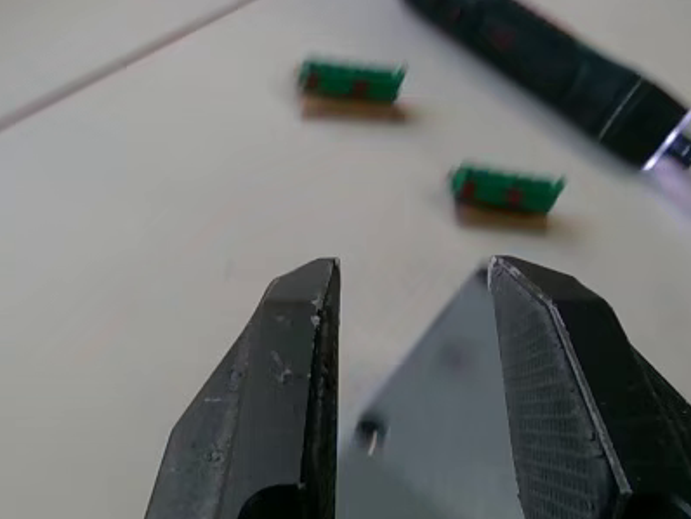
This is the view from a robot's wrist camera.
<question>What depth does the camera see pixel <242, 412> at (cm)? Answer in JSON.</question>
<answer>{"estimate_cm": 6.6}</answer>
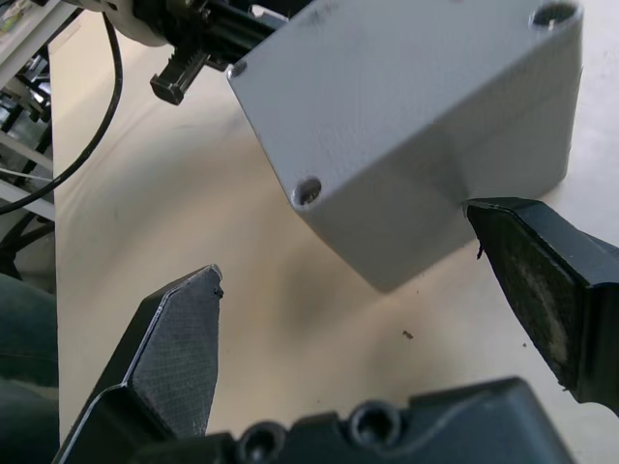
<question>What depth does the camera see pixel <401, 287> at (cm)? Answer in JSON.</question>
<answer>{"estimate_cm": 13.4}</answer>
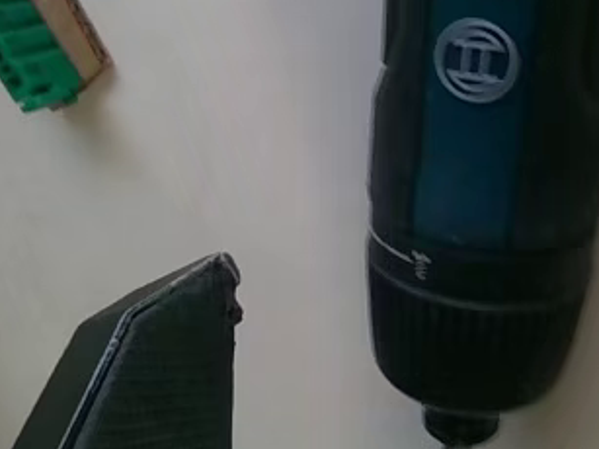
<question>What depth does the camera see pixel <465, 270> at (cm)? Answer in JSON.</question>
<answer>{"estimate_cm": 11.9}</answer>
